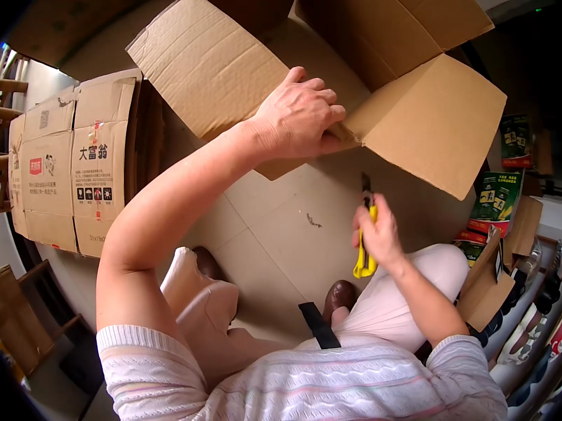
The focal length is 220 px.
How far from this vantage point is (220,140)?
20.4cm

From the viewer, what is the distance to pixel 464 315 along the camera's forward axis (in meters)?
0.471

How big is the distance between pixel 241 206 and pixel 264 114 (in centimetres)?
37.4

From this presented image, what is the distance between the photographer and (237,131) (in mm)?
205

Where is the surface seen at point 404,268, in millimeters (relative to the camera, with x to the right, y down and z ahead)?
(183, 90, 278)

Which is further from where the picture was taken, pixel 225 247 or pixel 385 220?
pixel 225 247

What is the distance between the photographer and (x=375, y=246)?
292mm

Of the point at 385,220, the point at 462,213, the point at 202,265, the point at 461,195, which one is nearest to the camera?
the point at 461,195

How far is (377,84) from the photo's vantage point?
466 millimetres

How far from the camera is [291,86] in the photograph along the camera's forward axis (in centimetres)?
21.4

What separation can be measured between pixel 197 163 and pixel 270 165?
15.4cm

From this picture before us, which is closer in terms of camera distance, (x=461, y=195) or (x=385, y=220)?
(x=461, y=195)

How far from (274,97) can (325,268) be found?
0.507 m

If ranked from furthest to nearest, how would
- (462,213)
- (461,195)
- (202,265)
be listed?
(462,213) → (202,265) → (461,195)

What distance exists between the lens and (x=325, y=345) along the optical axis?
1.018 feet

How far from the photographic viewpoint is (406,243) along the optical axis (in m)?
0.645

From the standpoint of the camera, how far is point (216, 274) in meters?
0.562

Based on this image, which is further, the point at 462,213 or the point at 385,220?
the point at 462,213

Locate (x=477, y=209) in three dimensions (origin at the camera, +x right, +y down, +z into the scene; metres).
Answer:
(0.782, 0.004, 0.596)

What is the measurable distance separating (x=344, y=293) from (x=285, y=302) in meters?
0.178

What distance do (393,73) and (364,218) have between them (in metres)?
0.385

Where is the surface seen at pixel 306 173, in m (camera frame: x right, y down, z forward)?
(0.068, -0.098, 0.567)

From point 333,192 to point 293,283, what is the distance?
0.286 metres
